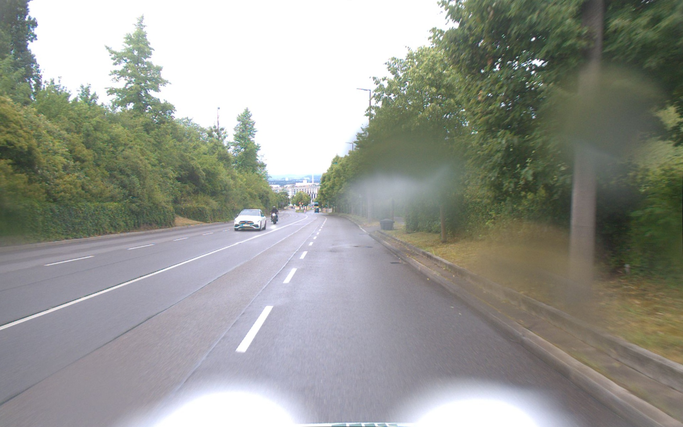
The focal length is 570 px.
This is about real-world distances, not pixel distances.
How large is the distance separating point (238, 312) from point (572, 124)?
549 cm

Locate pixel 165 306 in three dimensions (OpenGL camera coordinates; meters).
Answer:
(-2.91, -1.47, -9.21)

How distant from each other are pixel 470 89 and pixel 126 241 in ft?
66.6

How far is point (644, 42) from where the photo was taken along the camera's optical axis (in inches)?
260

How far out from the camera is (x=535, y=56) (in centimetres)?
770

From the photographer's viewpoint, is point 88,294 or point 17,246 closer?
point 88,294

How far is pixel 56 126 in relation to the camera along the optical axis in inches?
1133

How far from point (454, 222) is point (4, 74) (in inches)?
926

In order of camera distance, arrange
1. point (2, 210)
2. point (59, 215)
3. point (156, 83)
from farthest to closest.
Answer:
point (156, 83) → point (59, 215) → point (2, 210)

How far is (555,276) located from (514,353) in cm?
373

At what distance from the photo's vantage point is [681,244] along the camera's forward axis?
779 cm

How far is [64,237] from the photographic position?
23.5 m

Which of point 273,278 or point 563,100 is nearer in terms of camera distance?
point 563,100

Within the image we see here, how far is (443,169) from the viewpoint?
1773 cm

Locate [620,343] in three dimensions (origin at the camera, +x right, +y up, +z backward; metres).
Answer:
(2.64, -1.23, -5.54)

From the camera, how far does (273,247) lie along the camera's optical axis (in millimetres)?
23146

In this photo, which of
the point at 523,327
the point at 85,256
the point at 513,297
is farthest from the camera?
the point at 85,256

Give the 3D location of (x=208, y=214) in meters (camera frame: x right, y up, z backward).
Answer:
(-12.44, -0.39, -51.43)

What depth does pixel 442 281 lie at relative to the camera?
12.1 metres

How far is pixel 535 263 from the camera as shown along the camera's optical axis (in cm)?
1135

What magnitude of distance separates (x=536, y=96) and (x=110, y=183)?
85.8ft

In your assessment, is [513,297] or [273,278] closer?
[513,297]

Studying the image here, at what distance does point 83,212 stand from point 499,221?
19.2 m
